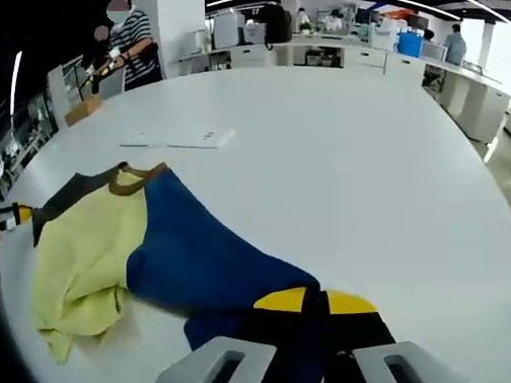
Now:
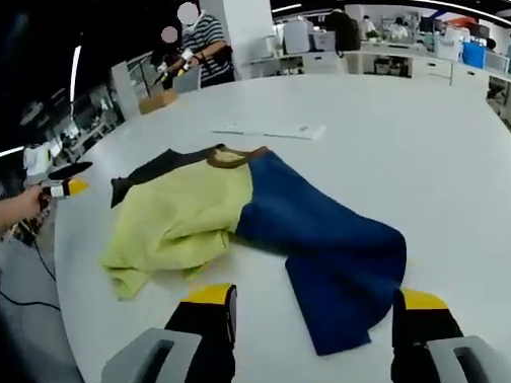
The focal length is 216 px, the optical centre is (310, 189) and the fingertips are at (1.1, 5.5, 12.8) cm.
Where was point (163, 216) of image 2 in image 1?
[66, 267]
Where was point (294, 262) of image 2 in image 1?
[193, 328]
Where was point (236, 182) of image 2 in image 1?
[132, 215]
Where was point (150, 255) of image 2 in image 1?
[59, 321]
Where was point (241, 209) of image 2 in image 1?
[127, 259]
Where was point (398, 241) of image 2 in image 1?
[310, 289]
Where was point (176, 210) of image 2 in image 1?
[76, 259]
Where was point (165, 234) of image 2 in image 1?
[66, 294]
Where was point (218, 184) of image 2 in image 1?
[115, 219]
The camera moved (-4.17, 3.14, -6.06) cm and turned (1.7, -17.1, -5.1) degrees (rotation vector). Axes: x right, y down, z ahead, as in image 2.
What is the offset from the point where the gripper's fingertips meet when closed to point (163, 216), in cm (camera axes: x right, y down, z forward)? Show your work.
Match in image 1: (66, 267)
Lens distortion: too large to triangulate
Depth by eye ≈ 25.0 cm
Right of the camera ≈ -20.6 cm
Down from the camera ≈ 3.8 cm
From the fingertips = (right, down, depth) - fingertips = (-20.6, 3.8, 25.0) - (1.1, 5.5, 12.8) = (-21.7, -1.7, 12.2) cm
Is that point where the fingertips would close? no
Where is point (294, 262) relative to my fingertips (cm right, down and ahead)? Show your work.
Match in image 1: (193, 328)
Lens distortion: too large to triangulate
Depth by eye ≈ 19.8 cm
Right of the camera ≈ -1.5 cm
Down from the camera ≈ 7.1 cm
From the fingertips = (right, down, depth) - fingertips = (-1.5, 7.1, 19.8) - (1.1, 5.5, 12.8) = (-2.6, 1.6, 7.0) cm
Is that point where the fingertips would close? no
